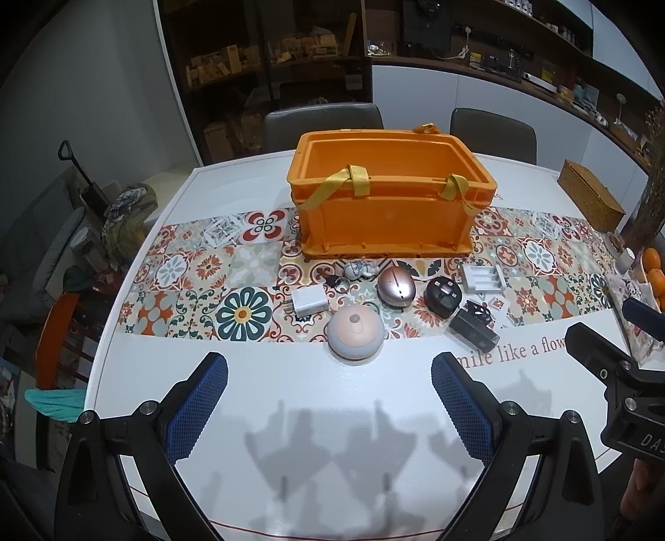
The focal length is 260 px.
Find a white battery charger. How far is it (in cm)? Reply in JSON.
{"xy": [484, 280], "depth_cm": 35.9}
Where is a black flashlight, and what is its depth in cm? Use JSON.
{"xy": [474, 330], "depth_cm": 29.2}
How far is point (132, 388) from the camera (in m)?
0.296
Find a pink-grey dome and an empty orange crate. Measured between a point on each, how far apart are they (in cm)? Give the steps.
Pink-grey dome: pixel (355, 333), depth ≈ 30.2 cm
Empty orange crate: pixel (386, 199), depth ≈ 31.6 cm
Offset in the image plane ≈ 17.4 cm
Depth offset = 31.6 - 30.2 = 1.4 cm
Straight-line distance = √(offset in the image plane² + depth offset²) = √(17.4² + 1.4²) = 17.5 cm
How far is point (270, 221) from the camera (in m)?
0.490
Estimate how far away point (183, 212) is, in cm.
55.9
